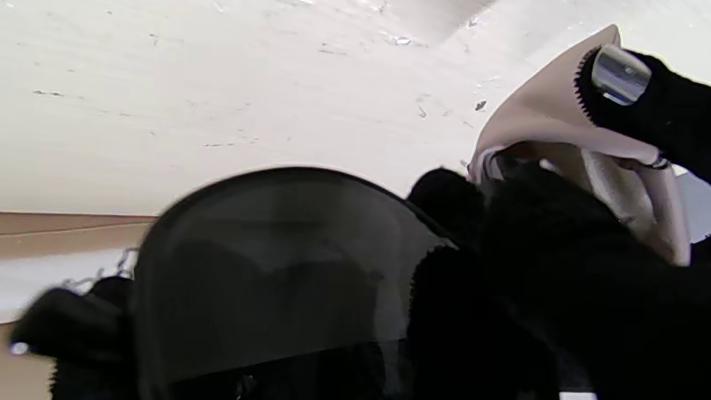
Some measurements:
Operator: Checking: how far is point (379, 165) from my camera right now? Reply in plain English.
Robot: The distance between the lens and point (379, 165) is 19.3 in.
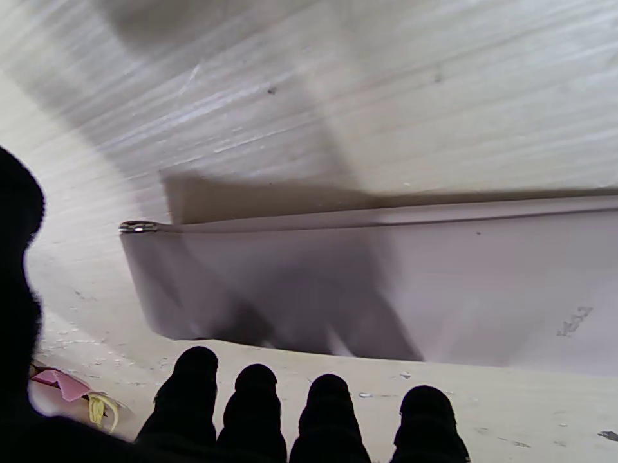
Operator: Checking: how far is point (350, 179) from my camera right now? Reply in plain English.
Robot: The distance between the lens and point (350, 179) is 4.7 in.
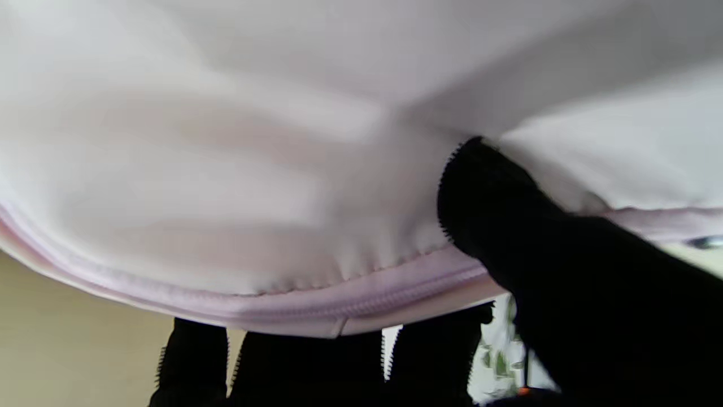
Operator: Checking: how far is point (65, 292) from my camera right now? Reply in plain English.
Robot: The distance between the lens and point (65, 292) is 9.6 in.
